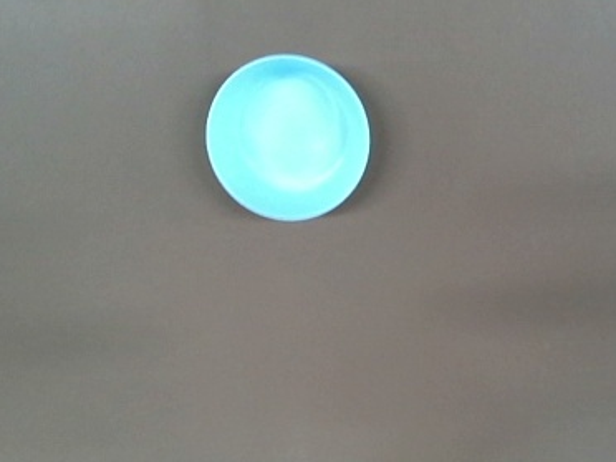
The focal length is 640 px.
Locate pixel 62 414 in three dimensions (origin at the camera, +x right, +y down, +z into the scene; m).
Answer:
(-0.228, 0.172, 0.608)

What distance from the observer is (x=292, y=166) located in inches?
20.85

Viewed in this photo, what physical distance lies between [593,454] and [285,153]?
0.411 metres

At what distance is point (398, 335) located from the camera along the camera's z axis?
1.855ft

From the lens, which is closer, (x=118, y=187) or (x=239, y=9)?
(x=239, y=9)

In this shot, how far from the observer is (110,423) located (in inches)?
23.92

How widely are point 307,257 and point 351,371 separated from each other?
0.116 metres

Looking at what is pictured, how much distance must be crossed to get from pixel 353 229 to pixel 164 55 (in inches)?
7.90

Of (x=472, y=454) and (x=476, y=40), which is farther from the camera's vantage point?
(x=472, y=454)

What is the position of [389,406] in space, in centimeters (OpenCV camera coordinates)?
(7.6, 16.4, 58.5)

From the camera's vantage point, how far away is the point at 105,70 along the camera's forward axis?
1.715ft

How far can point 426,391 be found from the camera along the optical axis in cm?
57.8

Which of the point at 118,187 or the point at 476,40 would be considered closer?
the point at 476,40

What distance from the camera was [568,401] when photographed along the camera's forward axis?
0.571 m

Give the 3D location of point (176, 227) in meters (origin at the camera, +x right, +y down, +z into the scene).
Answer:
(-0.109, -0.002, 0.553)

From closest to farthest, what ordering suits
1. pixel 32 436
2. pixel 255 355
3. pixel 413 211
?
pixel 413 211, pixel 255 355, pixel 32 436

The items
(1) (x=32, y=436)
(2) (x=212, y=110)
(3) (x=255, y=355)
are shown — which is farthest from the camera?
(1) (x=32, y=436)

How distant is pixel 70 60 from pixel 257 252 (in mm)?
206

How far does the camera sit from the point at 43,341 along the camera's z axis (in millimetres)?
588

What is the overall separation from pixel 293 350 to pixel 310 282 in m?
0.067

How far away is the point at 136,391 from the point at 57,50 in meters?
0.297

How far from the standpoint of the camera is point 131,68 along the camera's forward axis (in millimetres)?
521

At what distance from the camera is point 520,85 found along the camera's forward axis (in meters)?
0.502
